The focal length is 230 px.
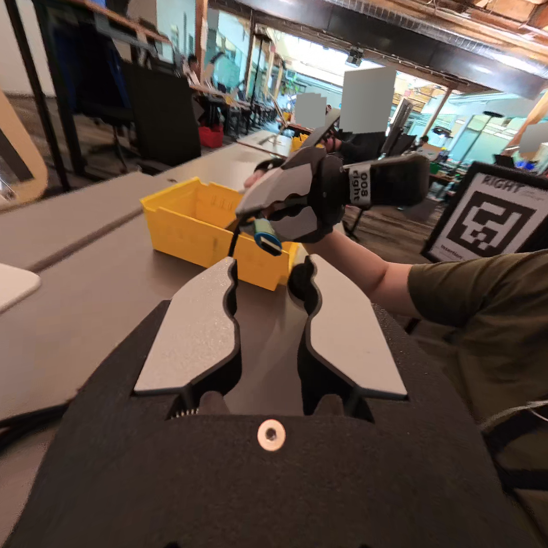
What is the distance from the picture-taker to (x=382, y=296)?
431mm

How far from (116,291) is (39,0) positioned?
248.0 cm

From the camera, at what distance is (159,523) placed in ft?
0.12

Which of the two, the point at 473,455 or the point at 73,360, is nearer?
the point at 473,455

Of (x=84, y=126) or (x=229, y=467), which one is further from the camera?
(x=84, y=126)

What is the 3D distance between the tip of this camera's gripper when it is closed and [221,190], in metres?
0.48

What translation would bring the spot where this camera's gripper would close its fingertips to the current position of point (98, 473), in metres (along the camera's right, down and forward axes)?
(-0.034, 0.049, -0.097)

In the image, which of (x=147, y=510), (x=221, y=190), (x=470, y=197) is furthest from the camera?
(x=470, y=197)

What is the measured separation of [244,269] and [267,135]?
252.5 cm

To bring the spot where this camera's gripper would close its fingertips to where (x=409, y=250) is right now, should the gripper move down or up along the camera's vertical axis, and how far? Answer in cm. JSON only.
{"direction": "up", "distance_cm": 28.5}

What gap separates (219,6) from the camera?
487.6cm

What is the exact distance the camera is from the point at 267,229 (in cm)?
14.4

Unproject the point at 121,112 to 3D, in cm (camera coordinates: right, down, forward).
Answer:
(-152.9, -161.2, 230.0)

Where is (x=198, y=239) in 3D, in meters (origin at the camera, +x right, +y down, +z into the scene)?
(-0.140, -0.063, 0.424)

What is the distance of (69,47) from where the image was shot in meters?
2.01

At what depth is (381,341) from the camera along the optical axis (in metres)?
0.08

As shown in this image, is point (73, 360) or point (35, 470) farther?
point (73, 360)

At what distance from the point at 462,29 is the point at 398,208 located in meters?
3.10

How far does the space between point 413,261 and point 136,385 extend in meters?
2.98

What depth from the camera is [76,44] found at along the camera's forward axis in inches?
80.74

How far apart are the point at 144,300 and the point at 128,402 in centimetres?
35.0

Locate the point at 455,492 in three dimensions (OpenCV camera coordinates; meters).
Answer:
(0.033, 0.040, 0.042)

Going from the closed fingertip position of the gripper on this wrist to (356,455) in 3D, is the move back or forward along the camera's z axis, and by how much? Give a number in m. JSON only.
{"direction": "back", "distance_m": 0.097}

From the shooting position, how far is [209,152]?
4206mm

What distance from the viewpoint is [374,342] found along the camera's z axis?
2.98 inches

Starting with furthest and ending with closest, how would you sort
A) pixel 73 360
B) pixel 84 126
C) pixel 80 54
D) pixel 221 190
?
pixel 84 126 > pixel 80 54 > pixel 221 190 > pixel 73 360

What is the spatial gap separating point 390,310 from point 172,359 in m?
0.45
